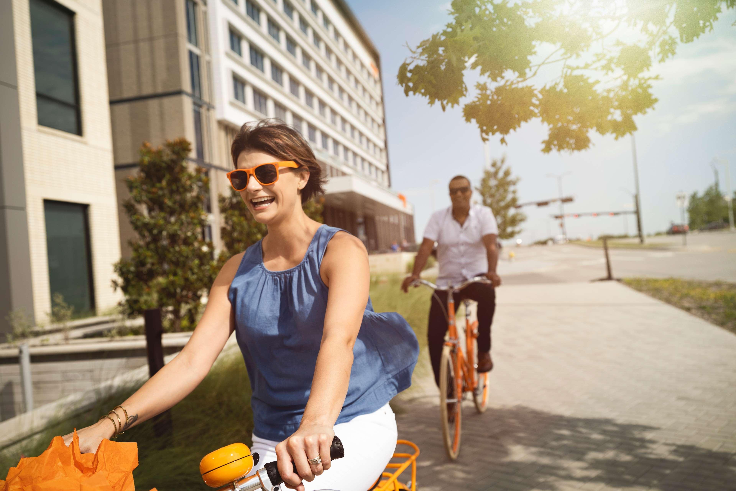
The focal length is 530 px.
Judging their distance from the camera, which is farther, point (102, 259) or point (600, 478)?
point (102, 259)

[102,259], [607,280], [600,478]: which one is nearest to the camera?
[600,478]

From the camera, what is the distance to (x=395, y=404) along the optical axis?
561 centimetres

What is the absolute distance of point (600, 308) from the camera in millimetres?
11625

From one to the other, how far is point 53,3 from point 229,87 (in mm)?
12790

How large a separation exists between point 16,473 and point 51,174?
475 inches

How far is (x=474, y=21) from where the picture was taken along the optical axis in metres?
2.99

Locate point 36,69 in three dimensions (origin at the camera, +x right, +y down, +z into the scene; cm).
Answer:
(-683, -363, 1086)

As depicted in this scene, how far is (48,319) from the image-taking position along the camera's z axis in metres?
10.2

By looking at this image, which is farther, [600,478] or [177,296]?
[177,296]

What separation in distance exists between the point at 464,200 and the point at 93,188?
35.9ft

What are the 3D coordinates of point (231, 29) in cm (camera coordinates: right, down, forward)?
(-670, -1060, 2589)

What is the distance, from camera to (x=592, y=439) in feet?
14.0

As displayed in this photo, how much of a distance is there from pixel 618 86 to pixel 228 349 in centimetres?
402

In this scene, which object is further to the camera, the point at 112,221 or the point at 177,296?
the point at 112,221

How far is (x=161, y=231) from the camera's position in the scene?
27.8 feet

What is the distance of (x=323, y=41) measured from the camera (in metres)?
40.8

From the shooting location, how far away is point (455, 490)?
359 centimetres

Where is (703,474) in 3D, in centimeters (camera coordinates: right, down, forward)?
(222, 152, 349)

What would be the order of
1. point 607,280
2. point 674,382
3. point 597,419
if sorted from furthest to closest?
point 607,280, point 674,382, point 597,419

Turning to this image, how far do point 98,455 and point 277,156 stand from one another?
1097mm

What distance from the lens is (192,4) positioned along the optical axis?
21.4 metres

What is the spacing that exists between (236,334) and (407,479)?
7.91ft
